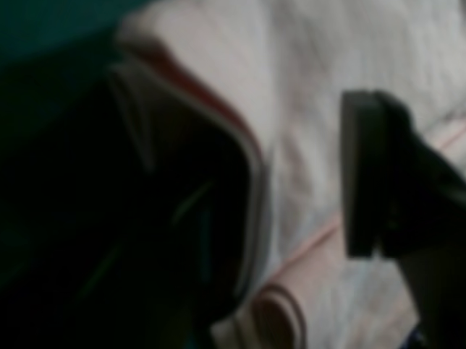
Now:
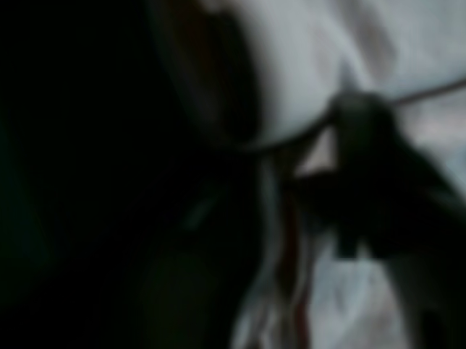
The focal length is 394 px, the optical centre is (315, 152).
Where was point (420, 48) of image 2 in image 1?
hidden
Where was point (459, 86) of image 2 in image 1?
hidden
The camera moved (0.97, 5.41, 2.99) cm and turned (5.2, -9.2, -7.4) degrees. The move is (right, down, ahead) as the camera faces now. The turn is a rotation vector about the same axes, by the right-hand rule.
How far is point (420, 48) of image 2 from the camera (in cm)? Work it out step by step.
Same point in image 1: hidden, so can't triangulate
Depth ≈ 13.9 cm
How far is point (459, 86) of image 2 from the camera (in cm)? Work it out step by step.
Same point in image 1: hidden, so can't triangulate
Depth ≈ 16.0 cm
